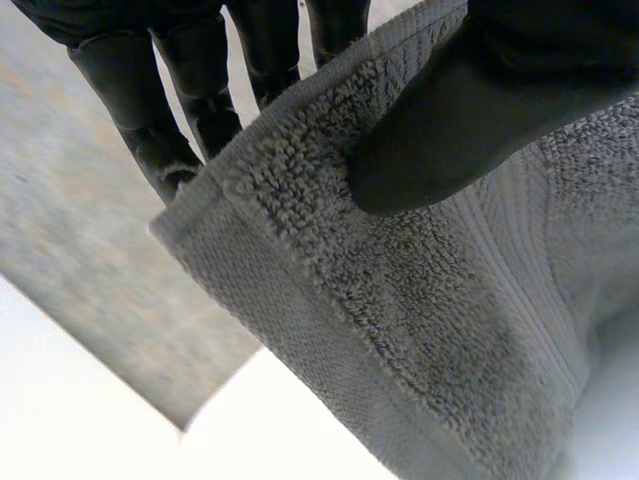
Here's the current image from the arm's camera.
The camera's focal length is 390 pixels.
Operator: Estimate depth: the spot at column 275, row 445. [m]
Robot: 0.441
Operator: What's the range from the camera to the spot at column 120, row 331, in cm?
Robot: 65.7
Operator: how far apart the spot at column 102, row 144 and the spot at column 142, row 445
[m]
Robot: 0.468
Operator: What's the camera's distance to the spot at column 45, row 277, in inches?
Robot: 24.5
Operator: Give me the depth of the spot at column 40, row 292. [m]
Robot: 0.621
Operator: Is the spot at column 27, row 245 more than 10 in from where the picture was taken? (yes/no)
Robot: yes
